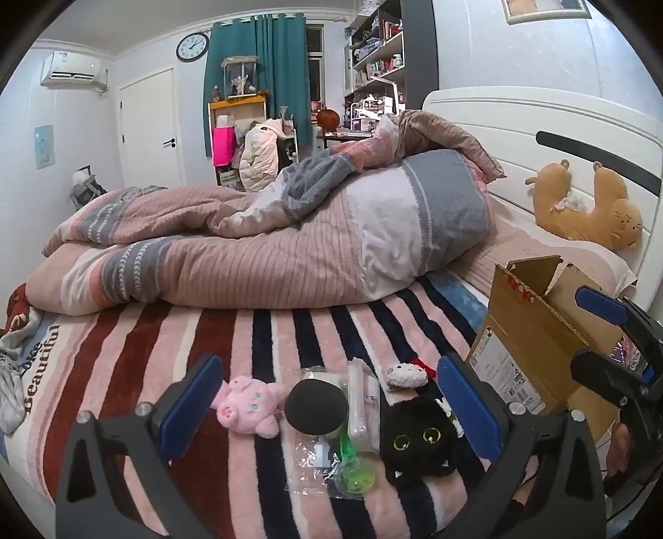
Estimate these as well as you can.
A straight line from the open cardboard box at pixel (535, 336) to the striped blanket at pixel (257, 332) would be 395mm long.
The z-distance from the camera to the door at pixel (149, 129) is 2075mm.
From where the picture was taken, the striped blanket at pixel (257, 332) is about 410mm away.
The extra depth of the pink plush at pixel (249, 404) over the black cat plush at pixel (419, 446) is 57mm.
